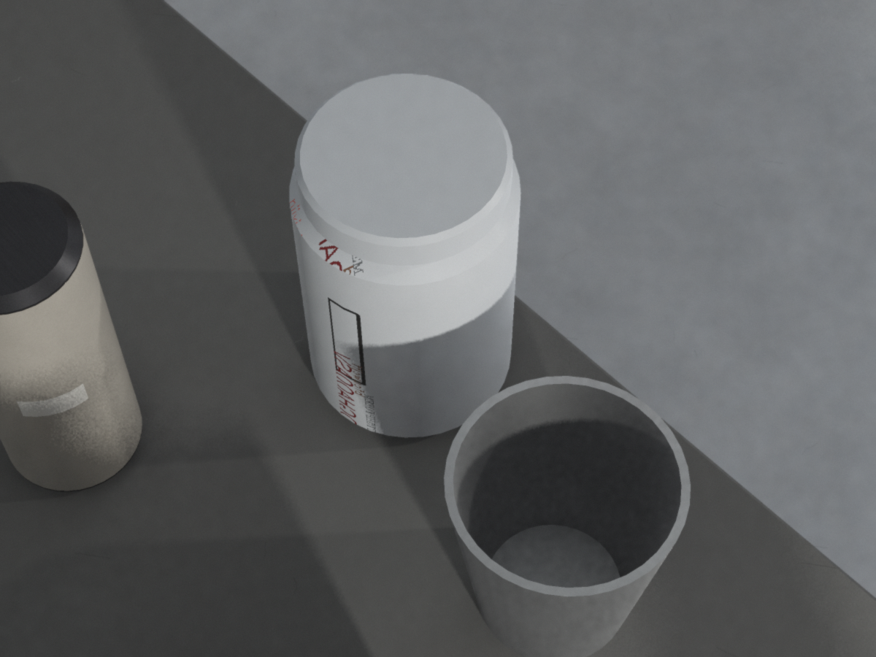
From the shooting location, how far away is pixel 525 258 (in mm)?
1471

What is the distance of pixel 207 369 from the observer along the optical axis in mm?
674

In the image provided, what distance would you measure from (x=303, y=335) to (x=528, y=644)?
0.167 meters

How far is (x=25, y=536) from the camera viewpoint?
63.5cm

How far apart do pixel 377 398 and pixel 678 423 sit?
2.585 ft

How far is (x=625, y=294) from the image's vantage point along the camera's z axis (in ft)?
4.758

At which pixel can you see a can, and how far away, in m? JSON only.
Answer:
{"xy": [58, 350], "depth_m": 0.562}

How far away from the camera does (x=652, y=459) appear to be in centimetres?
56.8

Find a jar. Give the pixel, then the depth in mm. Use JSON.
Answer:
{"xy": [406, 251], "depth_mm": 549}

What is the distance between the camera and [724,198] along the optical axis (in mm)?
1505

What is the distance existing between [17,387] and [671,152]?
1.041m

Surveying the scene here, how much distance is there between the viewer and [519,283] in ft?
4.780

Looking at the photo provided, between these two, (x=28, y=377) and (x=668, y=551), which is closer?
(x=668, y=551)

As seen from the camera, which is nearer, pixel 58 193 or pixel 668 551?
pixel 668 551

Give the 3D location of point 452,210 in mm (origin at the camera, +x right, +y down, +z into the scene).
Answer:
(5, -39, 551)

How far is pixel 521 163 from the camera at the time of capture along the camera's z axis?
152.8 cm

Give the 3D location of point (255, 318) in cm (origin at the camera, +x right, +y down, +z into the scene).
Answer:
(-7.5, -0.4, 68.6)

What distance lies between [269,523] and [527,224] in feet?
2.893

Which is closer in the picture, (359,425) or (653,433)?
(653,433)
